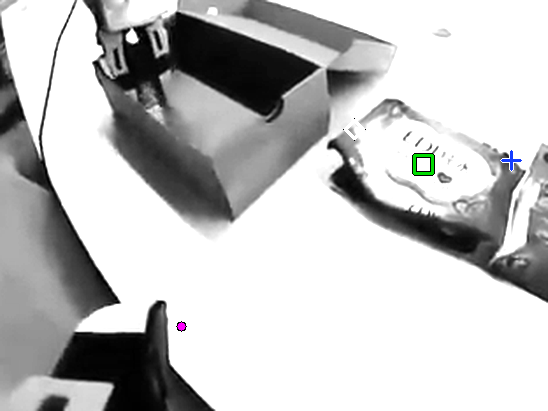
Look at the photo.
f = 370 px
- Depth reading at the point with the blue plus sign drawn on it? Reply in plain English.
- Its depth is about 30.4 centimetres.
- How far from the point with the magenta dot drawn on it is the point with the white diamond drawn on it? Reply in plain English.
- Somewhere around 24.7 centimetres.
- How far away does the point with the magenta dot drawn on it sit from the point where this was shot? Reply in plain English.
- The depth is 31.3 centimetres.
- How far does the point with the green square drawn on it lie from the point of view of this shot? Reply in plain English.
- Its depth is about 32.4 centimetres.
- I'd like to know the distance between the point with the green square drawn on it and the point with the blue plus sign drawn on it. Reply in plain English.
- About 9.2 centimetres.
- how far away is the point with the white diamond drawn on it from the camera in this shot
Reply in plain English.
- Approximately 34.9 centimetres.
